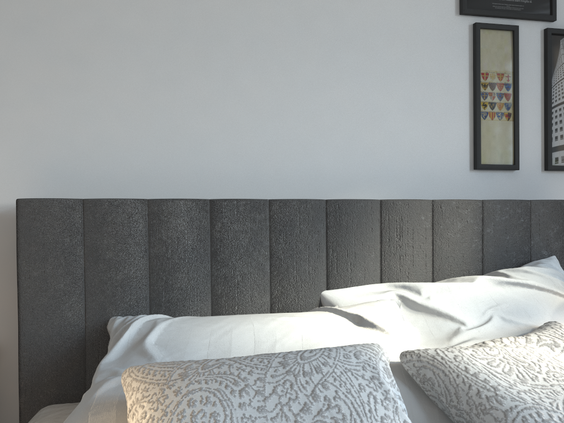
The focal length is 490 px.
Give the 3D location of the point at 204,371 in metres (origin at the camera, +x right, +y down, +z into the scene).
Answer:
(-0.13, 0.26, 0.83)

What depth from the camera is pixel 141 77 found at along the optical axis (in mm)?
1486

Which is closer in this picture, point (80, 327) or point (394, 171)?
point (80, 327)

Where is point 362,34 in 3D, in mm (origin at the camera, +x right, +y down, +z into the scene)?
(265, -615, 1615)

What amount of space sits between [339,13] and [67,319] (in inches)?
49.1

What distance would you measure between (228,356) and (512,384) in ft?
1.90

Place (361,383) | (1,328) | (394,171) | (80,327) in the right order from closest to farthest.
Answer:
(361,383)
(80,327)
(1,328)
(394,171)

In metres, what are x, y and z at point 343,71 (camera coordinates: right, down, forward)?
(0.20, -0.49, 1.60)

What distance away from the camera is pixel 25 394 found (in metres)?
1.28

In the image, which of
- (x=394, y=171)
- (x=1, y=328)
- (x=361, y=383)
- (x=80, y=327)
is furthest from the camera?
(x=394, y=171)

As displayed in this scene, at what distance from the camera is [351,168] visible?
1613 millimetres

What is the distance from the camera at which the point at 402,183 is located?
5.40 ft

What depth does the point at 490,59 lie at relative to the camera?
5.55ft

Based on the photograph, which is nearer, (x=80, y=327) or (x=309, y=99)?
(x=80, y=327)

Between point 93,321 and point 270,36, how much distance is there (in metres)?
1.01

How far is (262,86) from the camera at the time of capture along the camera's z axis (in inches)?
61.2

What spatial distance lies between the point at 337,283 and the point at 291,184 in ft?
1.18

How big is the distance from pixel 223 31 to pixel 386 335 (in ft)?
3.41

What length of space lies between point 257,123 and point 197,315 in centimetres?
62

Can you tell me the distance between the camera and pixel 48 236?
1287 mm

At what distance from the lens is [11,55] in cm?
142

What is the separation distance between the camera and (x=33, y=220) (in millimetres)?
1282

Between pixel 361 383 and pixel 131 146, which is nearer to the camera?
pixel 361 383
